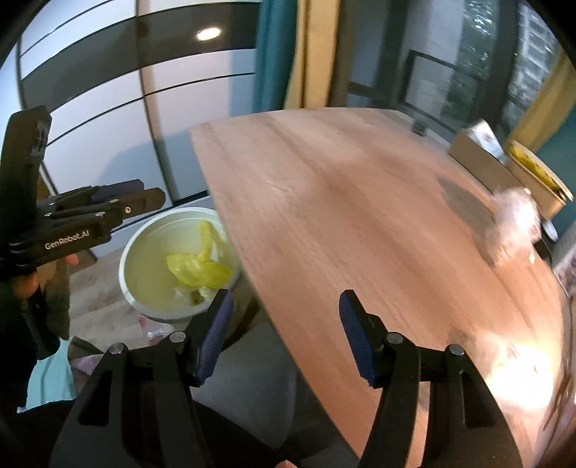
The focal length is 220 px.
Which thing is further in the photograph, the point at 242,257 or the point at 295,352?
the point at 242,257

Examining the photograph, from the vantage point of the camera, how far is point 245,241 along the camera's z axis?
0.181 metres

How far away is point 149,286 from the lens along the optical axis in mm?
351

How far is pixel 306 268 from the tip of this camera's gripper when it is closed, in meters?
0.044

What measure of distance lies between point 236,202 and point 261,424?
298 millimetres

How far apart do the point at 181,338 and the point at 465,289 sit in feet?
0.768

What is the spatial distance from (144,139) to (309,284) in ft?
3.084

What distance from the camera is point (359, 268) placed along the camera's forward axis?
172 millimetres

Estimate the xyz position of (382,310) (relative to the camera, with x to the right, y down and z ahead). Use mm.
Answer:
(71, 54, 149)

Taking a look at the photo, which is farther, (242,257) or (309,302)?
(242,257)

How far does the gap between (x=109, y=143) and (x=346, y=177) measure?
0.933m

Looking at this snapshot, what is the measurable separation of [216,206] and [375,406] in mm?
215

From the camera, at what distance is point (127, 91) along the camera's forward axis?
20.67 inches

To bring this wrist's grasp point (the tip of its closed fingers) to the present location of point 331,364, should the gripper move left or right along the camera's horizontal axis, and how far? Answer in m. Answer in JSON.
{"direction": "right", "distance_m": 0.027}

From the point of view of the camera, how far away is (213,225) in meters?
0.400

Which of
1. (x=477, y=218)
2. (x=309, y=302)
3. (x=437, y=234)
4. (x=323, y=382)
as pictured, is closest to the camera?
(x=323, y=382)

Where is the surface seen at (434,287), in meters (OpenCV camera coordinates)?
(0.132, 0.043, 0.163)

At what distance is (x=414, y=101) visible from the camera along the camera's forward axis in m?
1.580

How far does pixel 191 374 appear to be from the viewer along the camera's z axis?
0.060 metres

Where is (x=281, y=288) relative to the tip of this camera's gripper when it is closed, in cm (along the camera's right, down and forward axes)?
(-0.5, -0.1, 2.8)

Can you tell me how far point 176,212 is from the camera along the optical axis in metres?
0.387

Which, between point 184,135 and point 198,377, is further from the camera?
point 184,135

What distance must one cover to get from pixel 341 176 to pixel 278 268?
0.146 meters

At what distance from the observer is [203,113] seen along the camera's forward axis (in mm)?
802

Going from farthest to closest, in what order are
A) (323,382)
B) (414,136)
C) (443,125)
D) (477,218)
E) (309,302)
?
(443,125) → (414,136) → (477,218) → (309,302) → (323,382)

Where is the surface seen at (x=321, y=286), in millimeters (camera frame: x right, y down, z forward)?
(25, 35, 160)

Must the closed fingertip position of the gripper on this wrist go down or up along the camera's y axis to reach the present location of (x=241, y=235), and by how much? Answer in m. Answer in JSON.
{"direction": "up", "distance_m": 0.039}
